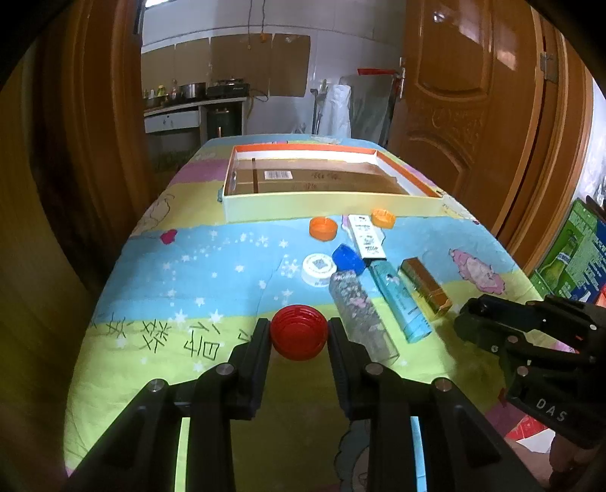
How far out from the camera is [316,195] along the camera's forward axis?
0.807ft

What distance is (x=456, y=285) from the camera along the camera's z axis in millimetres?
200

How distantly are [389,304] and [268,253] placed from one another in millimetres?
117

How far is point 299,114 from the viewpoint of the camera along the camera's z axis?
5.935 feet

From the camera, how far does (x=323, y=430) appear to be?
4.27 inches

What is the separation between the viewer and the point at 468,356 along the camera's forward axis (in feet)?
0.463

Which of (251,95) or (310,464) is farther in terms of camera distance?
(251,95)

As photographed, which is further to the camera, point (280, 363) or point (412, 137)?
point (412, 137)

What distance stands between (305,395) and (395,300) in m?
0.098

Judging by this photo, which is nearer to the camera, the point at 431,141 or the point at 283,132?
the point at 431,141

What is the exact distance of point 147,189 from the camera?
0.262 meters

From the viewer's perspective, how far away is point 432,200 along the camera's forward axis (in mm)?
277

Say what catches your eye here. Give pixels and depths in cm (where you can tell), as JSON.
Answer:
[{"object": "blue cap", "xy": [348, 258], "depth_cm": 19.4}, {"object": "red cap", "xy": [299, 332], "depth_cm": 11.0}, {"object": "gold box", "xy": [425, 285], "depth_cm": 17.5}, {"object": "light blue tube", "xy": [398, 298], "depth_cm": 17.2}, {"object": "clear patterned bottle", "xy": [360, 316]}, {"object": "shallow open box", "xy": [333, 206], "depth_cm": 26.1}]

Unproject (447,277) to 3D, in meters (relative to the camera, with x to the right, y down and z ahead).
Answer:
(0.153, 0.014, 0.208)

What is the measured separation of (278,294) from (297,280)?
0.022m

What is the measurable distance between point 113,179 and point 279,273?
0.731ft

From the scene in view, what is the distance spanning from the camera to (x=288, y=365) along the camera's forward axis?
0.452 ft

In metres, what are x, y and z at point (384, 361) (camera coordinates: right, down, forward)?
(0.051, 0.060, 0.128)
